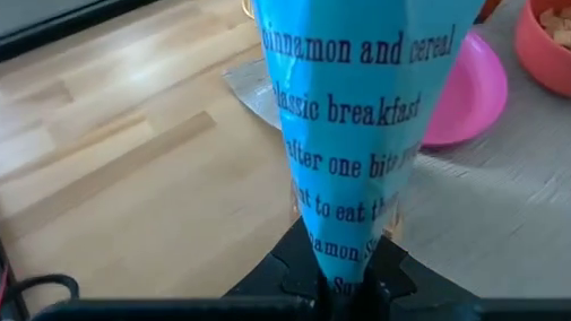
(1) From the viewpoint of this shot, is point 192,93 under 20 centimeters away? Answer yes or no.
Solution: no
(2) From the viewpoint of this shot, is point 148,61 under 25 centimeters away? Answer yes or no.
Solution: no
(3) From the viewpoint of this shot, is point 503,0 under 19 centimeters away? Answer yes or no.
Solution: no
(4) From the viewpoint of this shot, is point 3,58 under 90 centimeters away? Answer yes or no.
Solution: yes
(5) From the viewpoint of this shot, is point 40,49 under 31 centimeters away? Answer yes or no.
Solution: no
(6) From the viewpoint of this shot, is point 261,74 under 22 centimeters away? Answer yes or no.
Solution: no
